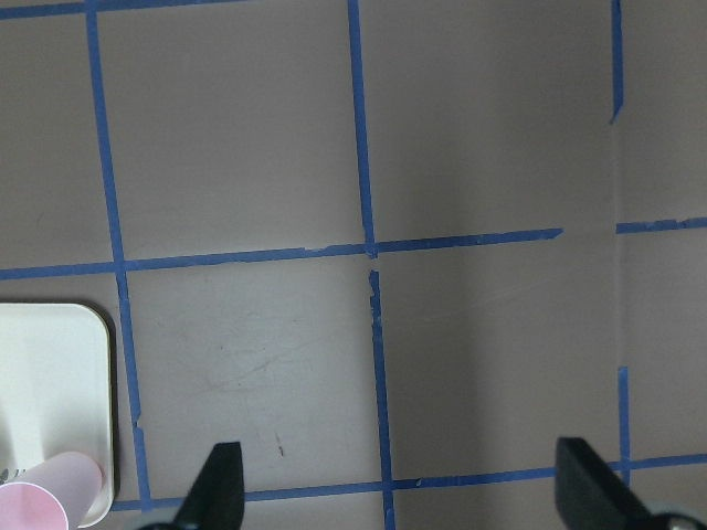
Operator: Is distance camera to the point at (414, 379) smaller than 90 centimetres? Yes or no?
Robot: Yes
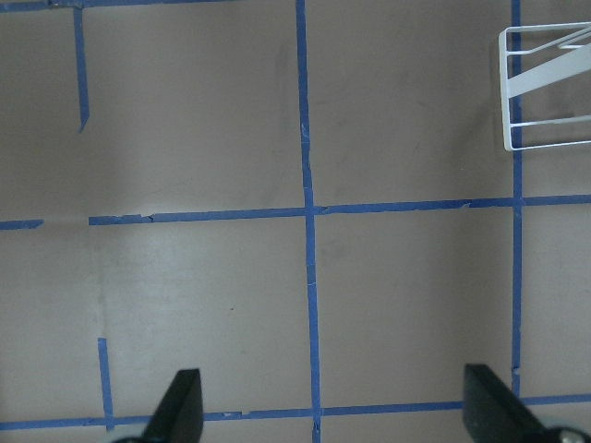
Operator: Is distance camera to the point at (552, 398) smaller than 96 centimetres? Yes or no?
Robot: Yes
